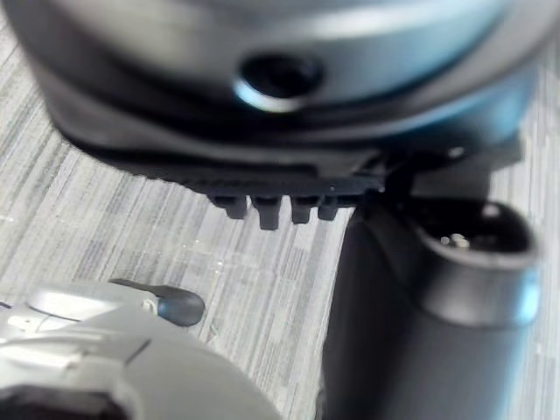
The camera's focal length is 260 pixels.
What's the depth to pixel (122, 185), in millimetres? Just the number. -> 520
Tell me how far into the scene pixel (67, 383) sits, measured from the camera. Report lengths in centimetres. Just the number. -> 16
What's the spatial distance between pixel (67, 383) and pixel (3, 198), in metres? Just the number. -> 0.51
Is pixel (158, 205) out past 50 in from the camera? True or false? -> False
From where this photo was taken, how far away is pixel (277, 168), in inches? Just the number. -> 2
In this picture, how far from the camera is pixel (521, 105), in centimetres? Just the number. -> 9
